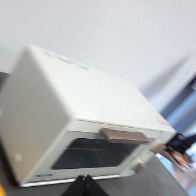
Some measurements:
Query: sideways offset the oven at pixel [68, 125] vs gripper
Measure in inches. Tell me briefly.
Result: Estimate: 1.0 in left.
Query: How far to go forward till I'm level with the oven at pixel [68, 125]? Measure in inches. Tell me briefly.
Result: About 11.0 in along the axis.
